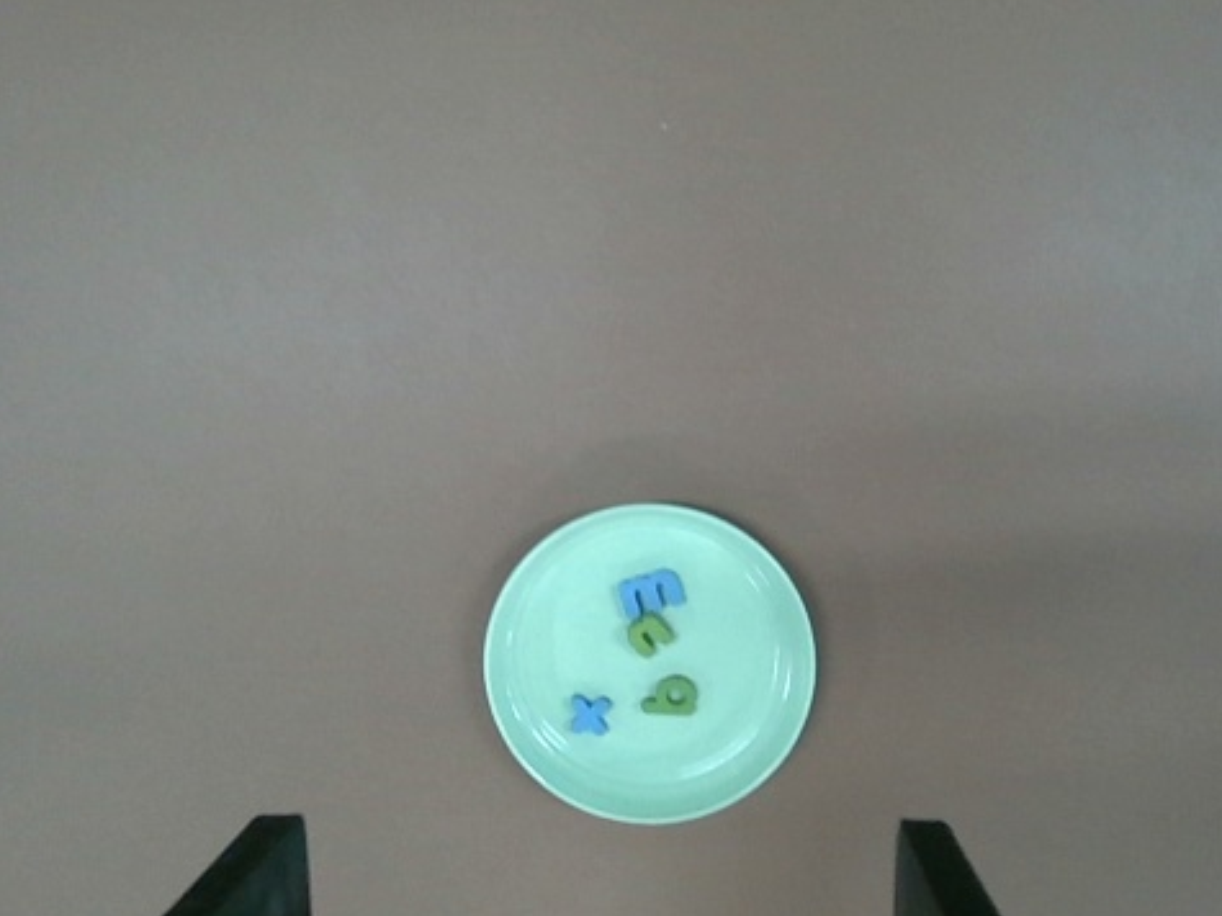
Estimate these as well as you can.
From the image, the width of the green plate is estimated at 19.9 cm.
